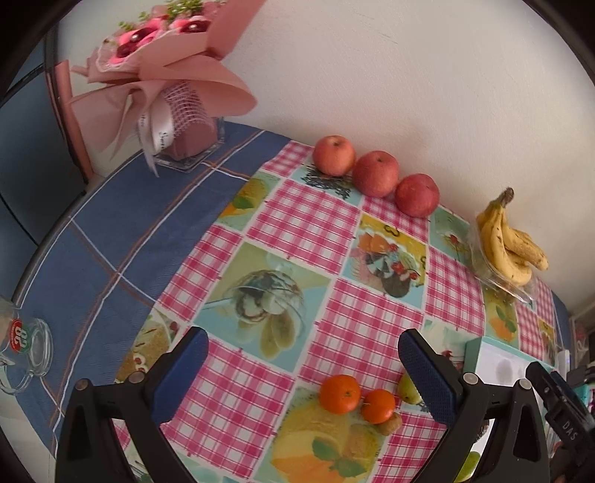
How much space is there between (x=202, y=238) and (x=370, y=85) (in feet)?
1.161

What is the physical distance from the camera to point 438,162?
1.092 feet

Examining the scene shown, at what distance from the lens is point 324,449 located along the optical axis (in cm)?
16.6

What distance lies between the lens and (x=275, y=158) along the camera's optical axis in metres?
0.371

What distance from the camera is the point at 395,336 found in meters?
0.239

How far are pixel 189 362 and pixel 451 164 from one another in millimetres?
457

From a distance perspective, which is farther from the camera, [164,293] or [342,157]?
[342,157]

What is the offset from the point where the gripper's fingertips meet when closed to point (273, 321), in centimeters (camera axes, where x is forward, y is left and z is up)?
(9.8, 2.8, -2.7)

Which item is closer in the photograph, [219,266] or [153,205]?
[219,266]

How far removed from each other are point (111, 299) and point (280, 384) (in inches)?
8.67

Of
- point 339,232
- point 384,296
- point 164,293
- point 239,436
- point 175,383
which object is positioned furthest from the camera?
point 339,232

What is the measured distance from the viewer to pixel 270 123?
0.406 m

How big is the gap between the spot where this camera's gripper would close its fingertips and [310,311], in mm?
112

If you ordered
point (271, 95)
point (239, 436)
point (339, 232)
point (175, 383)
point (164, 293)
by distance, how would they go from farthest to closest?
1. point (271, 95)
2. point (339, 232)
3. point (164, 293)
4. point (239, 436)
5. point (175, 383)

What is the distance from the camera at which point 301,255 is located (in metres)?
0.272

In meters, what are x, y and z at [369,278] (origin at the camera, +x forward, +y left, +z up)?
(0.269, -0.083, -0.021)

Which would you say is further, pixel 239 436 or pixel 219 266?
pixel 219 266

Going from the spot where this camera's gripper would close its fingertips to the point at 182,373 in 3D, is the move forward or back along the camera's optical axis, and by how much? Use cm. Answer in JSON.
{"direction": "back", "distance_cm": 5.4}

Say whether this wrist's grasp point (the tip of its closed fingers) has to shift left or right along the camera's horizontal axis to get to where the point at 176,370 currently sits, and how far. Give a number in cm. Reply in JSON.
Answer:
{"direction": "left", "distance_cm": 4.9}

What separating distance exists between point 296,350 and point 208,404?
10.4cm

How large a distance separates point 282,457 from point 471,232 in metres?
0.414

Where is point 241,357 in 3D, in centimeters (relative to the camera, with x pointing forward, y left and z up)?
(20.4, 5.8, -9.4)

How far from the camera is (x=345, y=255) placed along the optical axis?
27.9cm

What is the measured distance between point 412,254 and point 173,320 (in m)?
0.315

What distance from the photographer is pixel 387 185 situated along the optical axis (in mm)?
320

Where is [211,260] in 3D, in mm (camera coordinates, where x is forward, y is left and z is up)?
(252, 104, 1)

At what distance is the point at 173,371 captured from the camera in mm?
70
